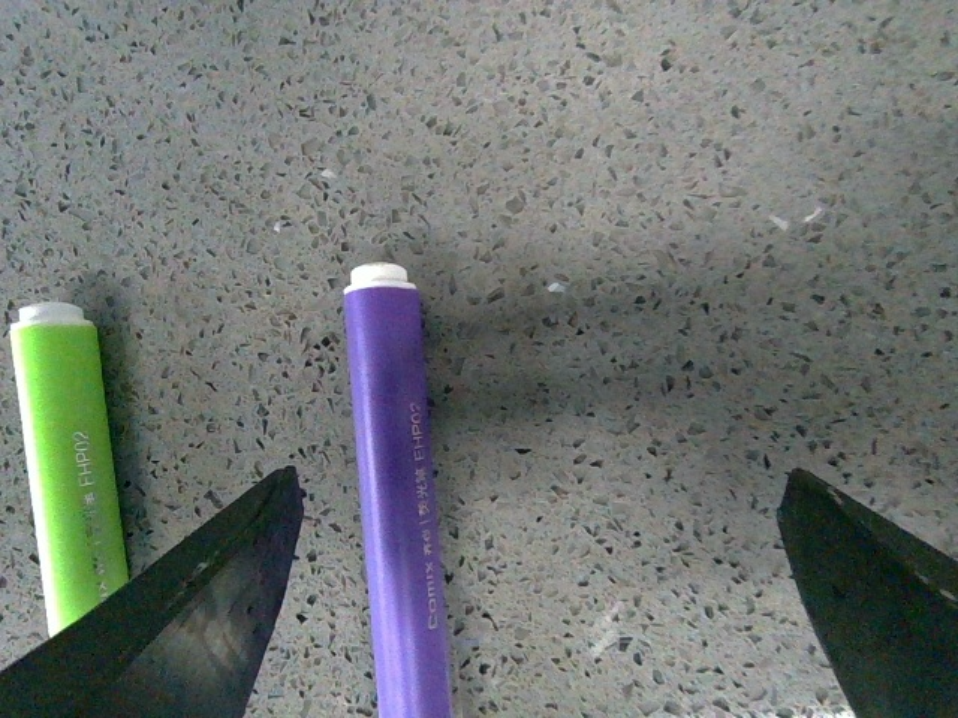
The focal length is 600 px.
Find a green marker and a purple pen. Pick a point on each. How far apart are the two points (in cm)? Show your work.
Green marker: at (54, 343), depth: about 12.6 cm
Purple pen: at (383, 320), depth: about 11.7 cm
Offset in the image plane: about 7.2 cm
Depth offset = 12.6 - 11.7 = 0.9 cm
Distance = sqrt(offset in the image plane^2 + depth offset^2) = sqrt(7.2^2 + 0.9^2) = 7.3 cm
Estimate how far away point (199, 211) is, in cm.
13.4
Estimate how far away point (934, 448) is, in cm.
11.7
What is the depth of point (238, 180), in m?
0.13
